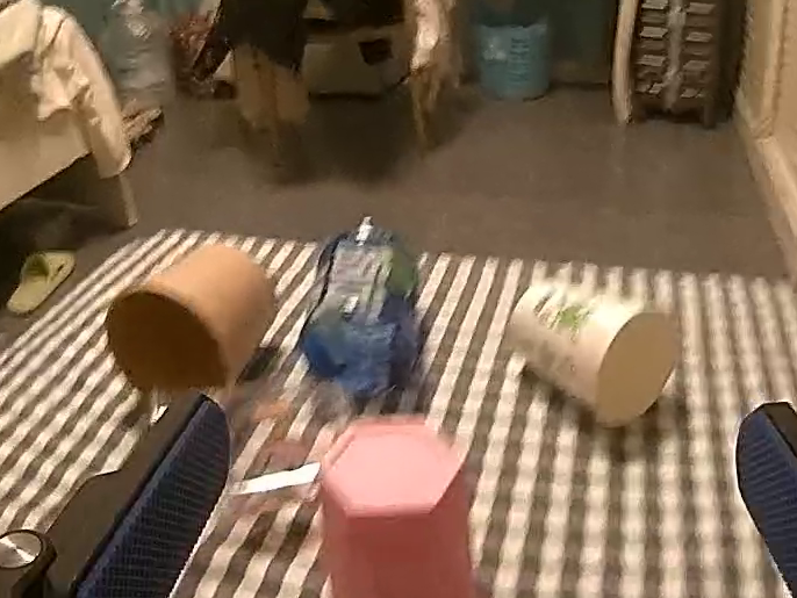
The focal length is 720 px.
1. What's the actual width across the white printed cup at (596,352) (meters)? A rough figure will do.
0.06 m
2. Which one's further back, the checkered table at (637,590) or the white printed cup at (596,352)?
the white printed cup
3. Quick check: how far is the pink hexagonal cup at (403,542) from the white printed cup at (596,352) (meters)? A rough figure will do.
0.17 m
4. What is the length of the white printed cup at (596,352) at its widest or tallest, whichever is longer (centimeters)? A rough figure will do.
10 cm
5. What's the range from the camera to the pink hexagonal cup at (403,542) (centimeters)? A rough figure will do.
23 cm
